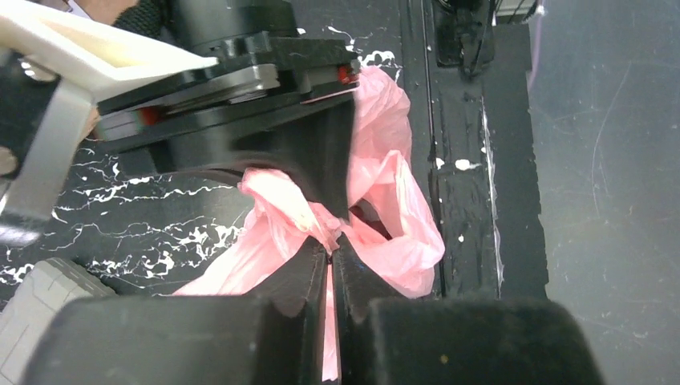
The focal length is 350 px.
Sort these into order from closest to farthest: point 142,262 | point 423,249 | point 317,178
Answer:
point 317,178
point 423,249
point 142,262

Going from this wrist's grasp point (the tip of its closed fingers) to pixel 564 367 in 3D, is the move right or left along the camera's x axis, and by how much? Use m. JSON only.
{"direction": "right", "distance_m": 0.022}

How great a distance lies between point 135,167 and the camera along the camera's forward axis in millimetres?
122

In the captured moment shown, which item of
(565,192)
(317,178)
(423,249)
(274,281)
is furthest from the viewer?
(565,192)

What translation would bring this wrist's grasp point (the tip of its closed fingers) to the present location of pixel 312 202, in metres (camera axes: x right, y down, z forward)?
(-0.008, -0.015, 0.013)

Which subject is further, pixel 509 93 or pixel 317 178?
pixel 509 93

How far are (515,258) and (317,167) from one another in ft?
1.12

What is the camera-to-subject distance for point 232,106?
0.10 m

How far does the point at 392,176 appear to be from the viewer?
24.9 centimetres

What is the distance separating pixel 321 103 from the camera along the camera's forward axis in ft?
0.48

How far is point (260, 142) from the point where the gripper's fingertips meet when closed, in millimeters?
52

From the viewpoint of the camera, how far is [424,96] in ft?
1.46

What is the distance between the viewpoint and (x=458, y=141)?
432 millimetres

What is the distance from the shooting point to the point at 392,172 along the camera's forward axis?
24.9cm

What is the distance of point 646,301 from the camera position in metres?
0.39

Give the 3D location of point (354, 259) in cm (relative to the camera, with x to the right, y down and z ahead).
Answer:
(0.6, 2.0, 10.7)

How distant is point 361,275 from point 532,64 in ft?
1.50

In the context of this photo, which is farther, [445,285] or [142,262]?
[142,262]

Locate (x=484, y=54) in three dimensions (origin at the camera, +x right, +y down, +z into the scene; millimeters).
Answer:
(190, -177, 433)

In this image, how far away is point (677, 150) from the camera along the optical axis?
0.40 meters

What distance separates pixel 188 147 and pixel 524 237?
40.8cm

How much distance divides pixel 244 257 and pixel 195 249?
1.055 ft

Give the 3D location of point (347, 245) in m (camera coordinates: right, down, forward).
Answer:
(0.005, 0.018, 0.122)

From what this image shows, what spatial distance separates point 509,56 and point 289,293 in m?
0.47

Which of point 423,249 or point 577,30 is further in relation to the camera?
point 577,30

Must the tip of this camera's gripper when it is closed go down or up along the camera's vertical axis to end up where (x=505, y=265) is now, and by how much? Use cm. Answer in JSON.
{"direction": "down", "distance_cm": 6.4}

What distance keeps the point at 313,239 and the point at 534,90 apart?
1.379 feet
